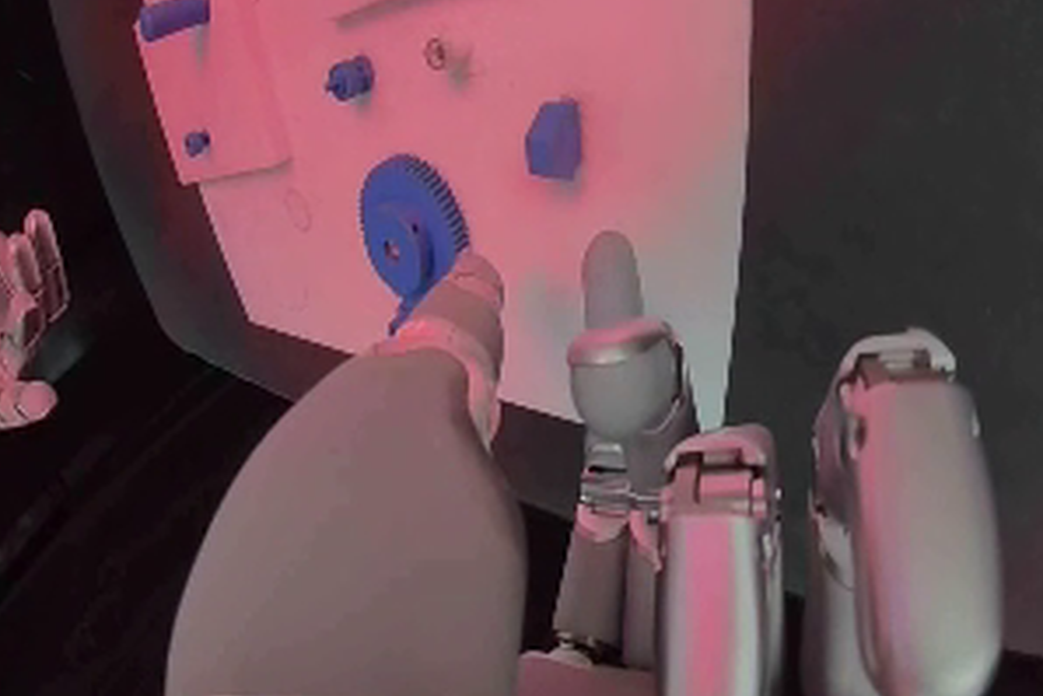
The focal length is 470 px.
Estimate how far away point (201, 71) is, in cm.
22.2
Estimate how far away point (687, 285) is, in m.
0.17
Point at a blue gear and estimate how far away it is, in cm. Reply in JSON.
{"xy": [411, 225], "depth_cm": 19.9}
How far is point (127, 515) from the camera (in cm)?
71.2
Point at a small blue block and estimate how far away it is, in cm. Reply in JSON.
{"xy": [551, 141], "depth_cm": 14.0}
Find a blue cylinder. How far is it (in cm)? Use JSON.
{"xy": [190, 8], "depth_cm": 18.1}
